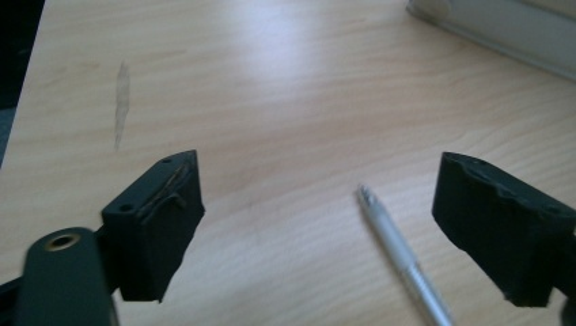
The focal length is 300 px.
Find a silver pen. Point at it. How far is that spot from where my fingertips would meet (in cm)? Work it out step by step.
Where the fingertips would meet: at (314, 179), depth ≈ 11.2 cm
Silver pen: at (400, 258), depth ≈ 16.0 cm
Forward = object depth - fingertip depth = 16.0 - 11.2 = 4.8 cm
Right of the fingertips ≈ 5.1 cm
Down from the fingertips ≈ 4.6 cm
Total distance = sqrt(forward^2 + right^2 + down^2) = sqrt(4.8^2 + 5.1^2 + 4.6^2) = 8.4 cm
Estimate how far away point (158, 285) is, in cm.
7.1
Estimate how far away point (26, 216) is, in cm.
16.7
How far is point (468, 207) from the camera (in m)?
0.084
